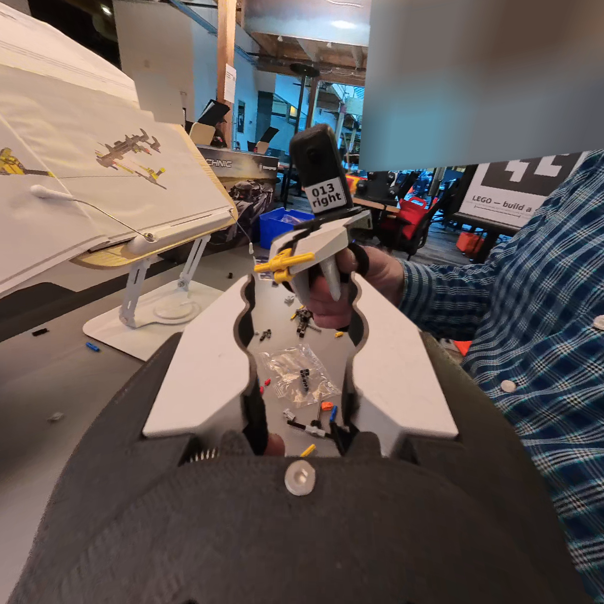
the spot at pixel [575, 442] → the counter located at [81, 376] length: 490 millimetres
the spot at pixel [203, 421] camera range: 63 millimetres
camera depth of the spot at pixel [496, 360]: 269 millimetres
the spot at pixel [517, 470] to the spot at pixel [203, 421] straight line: 71 millimetres
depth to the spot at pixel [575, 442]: 172 millimetres
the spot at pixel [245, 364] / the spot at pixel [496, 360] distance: 297 millimetres
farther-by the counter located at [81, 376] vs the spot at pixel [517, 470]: 269 millimetres
